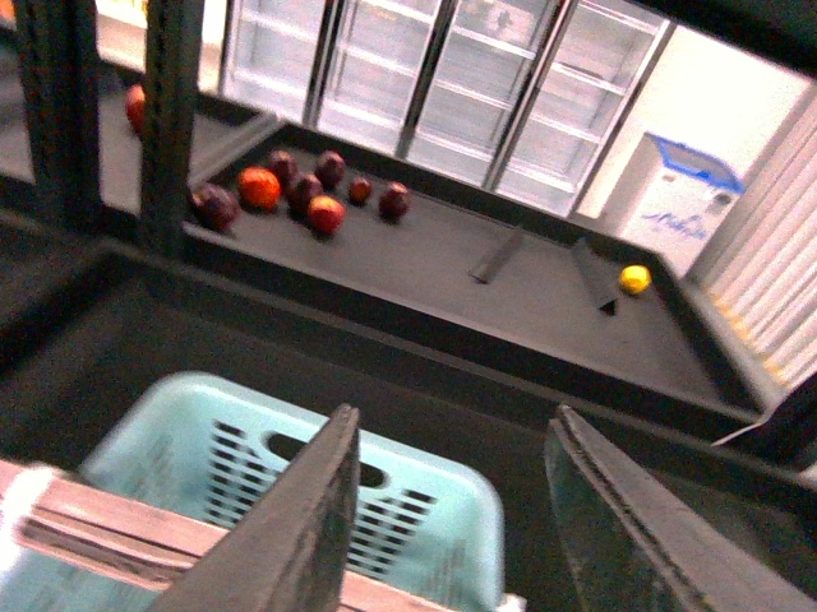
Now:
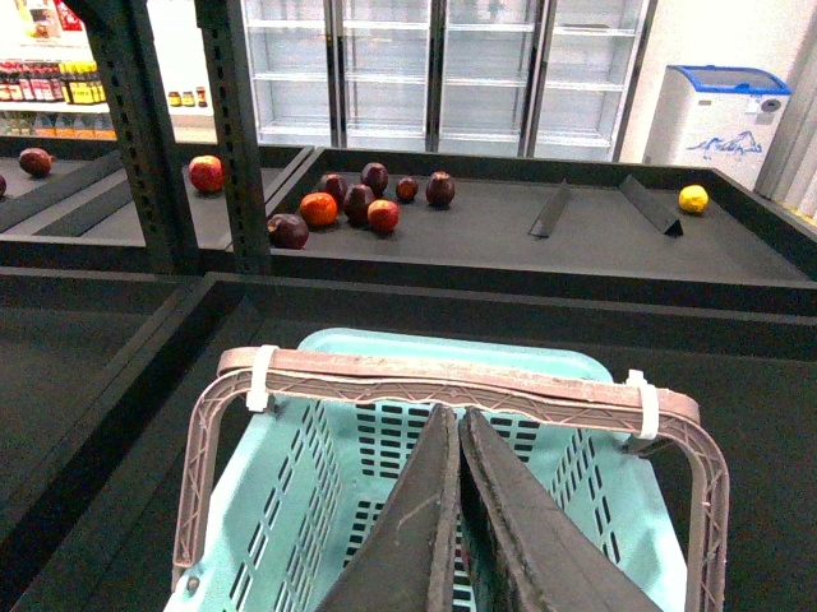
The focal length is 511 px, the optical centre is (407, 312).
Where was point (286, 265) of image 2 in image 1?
[195, 251]
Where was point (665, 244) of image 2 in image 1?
[597, 320]
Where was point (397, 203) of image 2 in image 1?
[345, 204]
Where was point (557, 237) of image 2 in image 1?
[496, 286]
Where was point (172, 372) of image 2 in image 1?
[18, 352]
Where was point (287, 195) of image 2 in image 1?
[233, 162]
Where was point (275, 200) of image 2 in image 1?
[215, 165]
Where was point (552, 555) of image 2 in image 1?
out of view
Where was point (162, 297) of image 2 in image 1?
[40, 251]
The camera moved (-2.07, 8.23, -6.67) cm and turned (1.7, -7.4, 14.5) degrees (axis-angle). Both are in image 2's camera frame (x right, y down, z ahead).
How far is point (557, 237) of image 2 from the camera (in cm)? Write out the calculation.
Same point in image 1: (496, 286)
Lens distortion: small
With the camera's turn undone = (496, 286) rotated by (-1.7, 7.4, -14.5) degrees = (557, 270)
Disparity in y = 270 - 237 = 33 px
Pixels from centre = 270 - 312 = -42 px
Depth = (focal length × move down - pixels from centre × move ahead) / disparity = (511 × 8.23 - (-42) × (-6.67)) / 33 = (4205.53 - 280.14) / 33 = 3925.39 / 33 = 119.0 cm
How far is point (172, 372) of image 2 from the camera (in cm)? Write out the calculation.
Same point in image 1: (18, 352)
Lens distortion: small
With the camera's turn undone = (18, 352) rotated by (-1.7, 7.4, -14.5) degrees = (133, 444)
Disparity in y = 444 - 372 = 72 px
Pixels from centre = 444 - 312 = 132 px
Depth = (focal length × move down - pixels from centre × move ahead) / disparity = (511 × 8.23 - 132 × (-6.67)) / 72 = (4205.53 - (-880.44)) / 72 = 5085.97 / 72 = 70.6 cm
